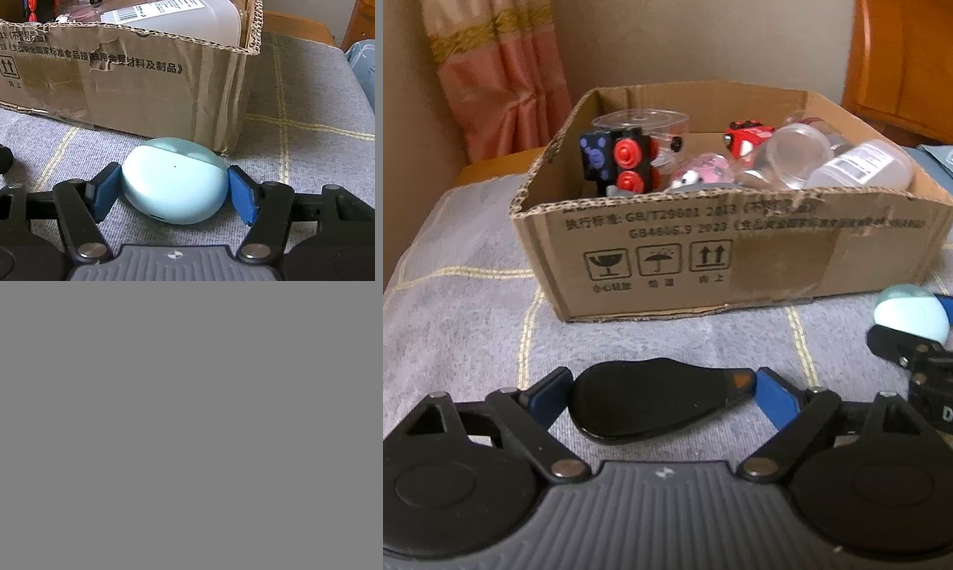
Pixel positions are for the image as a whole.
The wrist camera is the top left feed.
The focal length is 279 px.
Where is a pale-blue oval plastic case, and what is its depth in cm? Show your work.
Location: (175, 180)
Opposite edges: (121, 167), (226, 194)
Size in the image = √((226 − 121)² + (194 − 167)²) = 108 px
Real size ≈ 5.3 cm
Depth = focal length × real size / size in the image = 279 × 5.3 / 108 = 13.7 cm
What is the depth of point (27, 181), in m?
0.155
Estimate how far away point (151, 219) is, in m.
0.143
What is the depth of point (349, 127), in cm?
19.9
